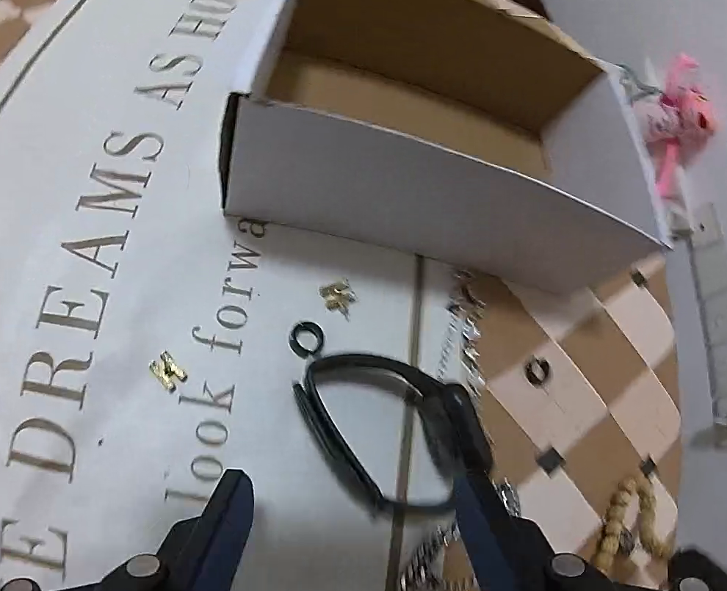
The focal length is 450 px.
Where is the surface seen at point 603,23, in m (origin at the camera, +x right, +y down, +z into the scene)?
(0.643, -0.767, 0.939)

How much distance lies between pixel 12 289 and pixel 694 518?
0.932 meters

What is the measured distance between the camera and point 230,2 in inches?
9.10

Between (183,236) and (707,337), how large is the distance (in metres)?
0.842

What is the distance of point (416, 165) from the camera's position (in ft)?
0.480

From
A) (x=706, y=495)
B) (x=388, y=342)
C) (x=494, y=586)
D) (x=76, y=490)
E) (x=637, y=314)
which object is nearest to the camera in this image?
(x=494, y=586)

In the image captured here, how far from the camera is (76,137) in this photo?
0.556ft

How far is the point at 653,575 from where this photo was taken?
188 millimetres

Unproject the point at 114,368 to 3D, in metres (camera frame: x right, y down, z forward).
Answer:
(-0.090, 0.024, 0.144)

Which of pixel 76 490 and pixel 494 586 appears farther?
pixel 76 490

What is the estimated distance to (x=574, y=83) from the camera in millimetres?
225

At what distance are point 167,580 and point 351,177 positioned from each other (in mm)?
134

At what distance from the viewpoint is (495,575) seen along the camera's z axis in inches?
2.99

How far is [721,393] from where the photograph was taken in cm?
58.8

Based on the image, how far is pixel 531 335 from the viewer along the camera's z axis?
0.210m

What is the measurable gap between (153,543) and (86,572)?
0.029 meters

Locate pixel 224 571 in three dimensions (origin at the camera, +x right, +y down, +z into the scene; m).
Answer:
(-0.030, 0.059, 0.081)

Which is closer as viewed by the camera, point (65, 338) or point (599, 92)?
point (65, 338)

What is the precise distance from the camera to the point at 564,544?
177 mm

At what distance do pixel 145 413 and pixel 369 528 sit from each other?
9.3 centimetres

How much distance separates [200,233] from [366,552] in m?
0.141

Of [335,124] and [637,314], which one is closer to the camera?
[335,124]

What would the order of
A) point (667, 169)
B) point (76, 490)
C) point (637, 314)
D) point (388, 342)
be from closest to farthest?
point (76, 490) < point (388, 342) < point (637, 314) < point (667, 169)
